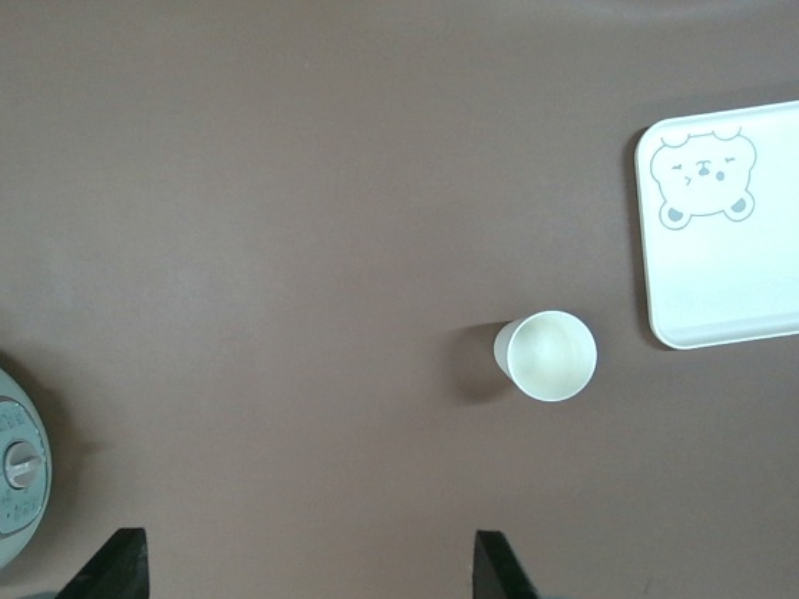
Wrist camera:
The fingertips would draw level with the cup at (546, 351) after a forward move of 38.6 cm.
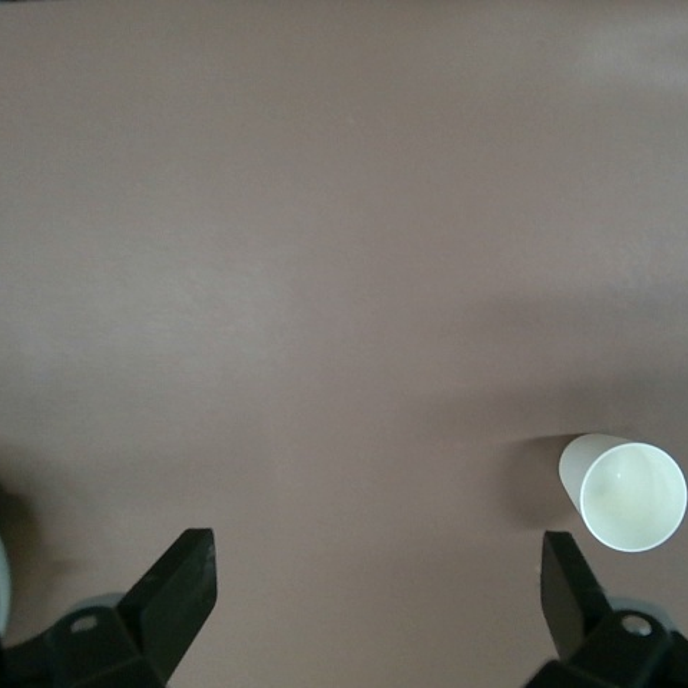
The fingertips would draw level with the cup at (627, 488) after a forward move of 28.4 cm.
